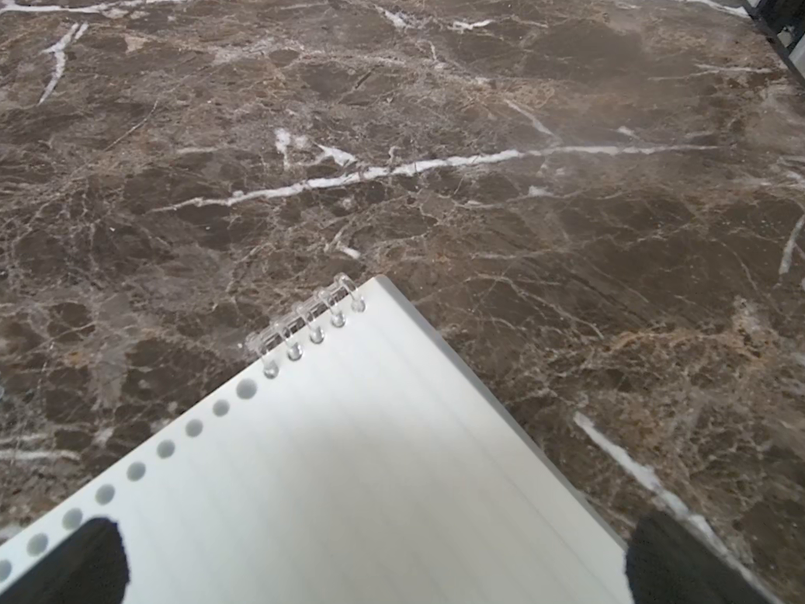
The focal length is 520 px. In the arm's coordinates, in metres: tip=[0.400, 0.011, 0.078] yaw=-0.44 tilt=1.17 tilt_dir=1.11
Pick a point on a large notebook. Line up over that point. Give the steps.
Large notebook: pixel (372, 559)
Where the gripper would land: (367, 601)
Error right in the picture: about 0.001 m
Error up in the picture: about 0.009 m
Picture right, in the arm's axes = (cos(yaw), sin(yaw)) = (cos(-0.44), sin(-0.44)) = (0.905, -0.426)
Picture up, in the arm's axes = (-sin(yaw), cos(yaw)) = (0.426, 0.905)
Move = error right * picture right + error up * picture up = 0.001 * (0.905, -0.426) + 0.009 * (0.426, 0.905) = (0.005, 0.008) m
New position = tip + move = (0.400, 0.011) + (0.005, 0.008) = (0.405, 0.019) m
Length of the move = sqrt(0.005^2 + 0.008^2) = 0.009 m
Lined up before the move (within 0.02 m)? 0.009 < 0.02, so yes
